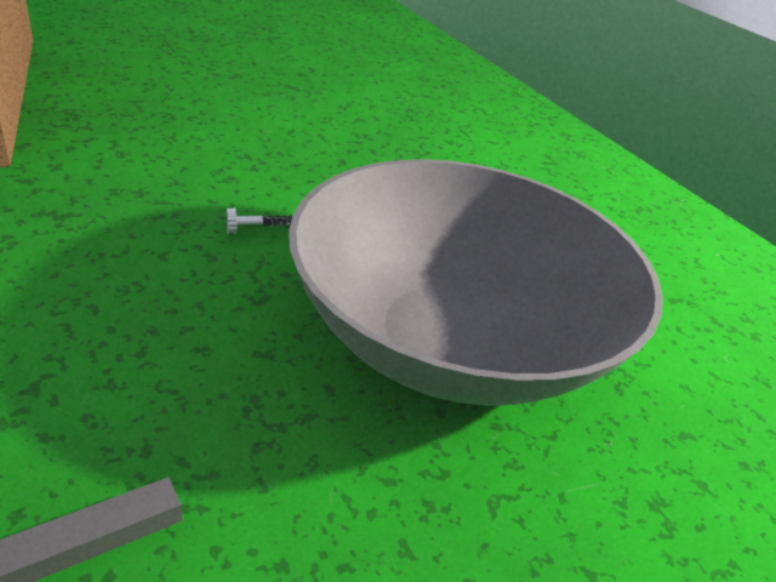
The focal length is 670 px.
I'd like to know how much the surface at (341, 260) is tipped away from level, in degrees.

50°.

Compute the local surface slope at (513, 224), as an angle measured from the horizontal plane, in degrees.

57°.

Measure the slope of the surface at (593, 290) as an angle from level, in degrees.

54°.

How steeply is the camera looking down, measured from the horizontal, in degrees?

37°.

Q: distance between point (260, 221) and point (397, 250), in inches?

3.0 inches.

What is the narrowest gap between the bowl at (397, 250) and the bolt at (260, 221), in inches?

1.7 inches.

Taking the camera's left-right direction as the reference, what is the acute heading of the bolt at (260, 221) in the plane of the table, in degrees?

15°.

